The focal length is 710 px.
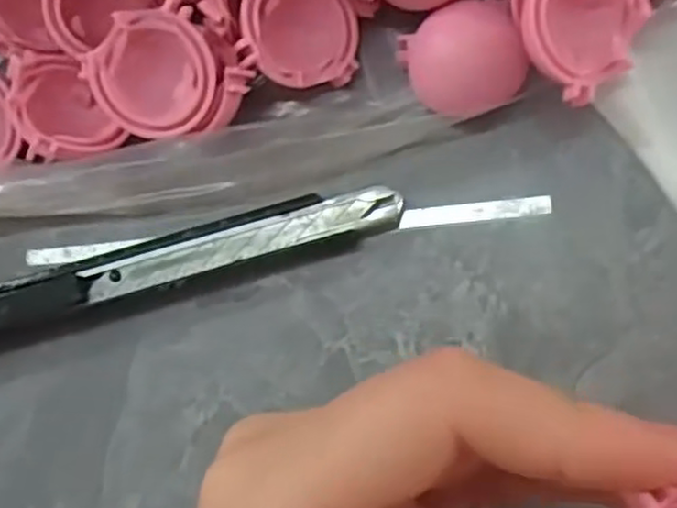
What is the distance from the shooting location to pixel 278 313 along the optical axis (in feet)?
0.60

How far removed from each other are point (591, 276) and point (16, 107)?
0.15 metres

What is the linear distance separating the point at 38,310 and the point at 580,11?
0.497 feet

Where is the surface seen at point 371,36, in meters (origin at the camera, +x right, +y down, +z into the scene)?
(0.009, -0.056, 0.183)

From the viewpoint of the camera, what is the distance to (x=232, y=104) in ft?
0.57

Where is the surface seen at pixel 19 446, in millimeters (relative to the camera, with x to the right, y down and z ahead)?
(-84, 51, 191)

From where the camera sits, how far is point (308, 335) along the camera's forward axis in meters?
0.18

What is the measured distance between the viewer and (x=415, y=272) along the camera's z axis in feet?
0.58

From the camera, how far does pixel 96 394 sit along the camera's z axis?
7.32 inches

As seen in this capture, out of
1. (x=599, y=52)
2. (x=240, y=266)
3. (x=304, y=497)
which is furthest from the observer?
(x=240, y=266)

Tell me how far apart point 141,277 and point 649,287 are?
0.13m

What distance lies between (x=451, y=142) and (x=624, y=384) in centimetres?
7.3

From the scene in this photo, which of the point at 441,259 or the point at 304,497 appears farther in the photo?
the point at 441,259

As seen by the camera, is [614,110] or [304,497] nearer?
[304,497]

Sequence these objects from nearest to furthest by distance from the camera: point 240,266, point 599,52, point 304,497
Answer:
point 304,497
point 599,52
point 240,266

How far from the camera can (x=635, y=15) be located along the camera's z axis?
158 mm

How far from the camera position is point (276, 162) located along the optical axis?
7.14 inches

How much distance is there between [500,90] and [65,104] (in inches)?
4.40

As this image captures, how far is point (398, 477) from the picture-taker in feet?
0.35

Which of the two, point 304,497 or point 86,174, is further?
point 86,174

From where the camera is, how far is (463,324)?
173 millimetres

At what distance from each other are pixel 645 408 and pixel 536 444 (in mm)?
72

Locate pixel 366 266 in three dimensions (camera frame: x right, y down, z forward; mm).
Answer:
(7, 3, 179)
